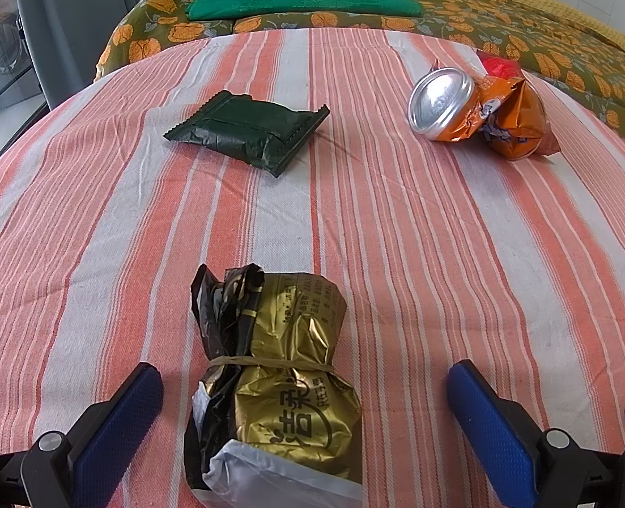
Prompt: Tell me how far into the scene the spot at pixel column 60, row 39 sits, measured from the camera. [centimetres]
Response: The spot at pixel column 60, row 39 sits about 97.1 centimetres away.

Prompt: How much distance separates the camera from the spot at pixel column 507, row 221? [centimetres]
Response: Somewhere near 15.9 centimetres.

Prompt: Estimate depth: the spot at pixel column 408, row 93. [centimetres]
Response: Depth: 24.1 centimetres.

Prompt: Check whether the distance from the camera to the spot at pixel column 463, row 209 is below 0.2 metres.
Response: Yes.

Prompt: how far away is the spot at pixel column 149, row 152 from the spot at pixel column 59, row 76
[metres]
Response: Around 1.555 metres.

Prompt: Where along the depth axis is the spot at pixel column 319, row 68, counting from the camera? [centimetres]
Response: The camera is 26.4 centimetres from the spot at pixel column 319, row 68.

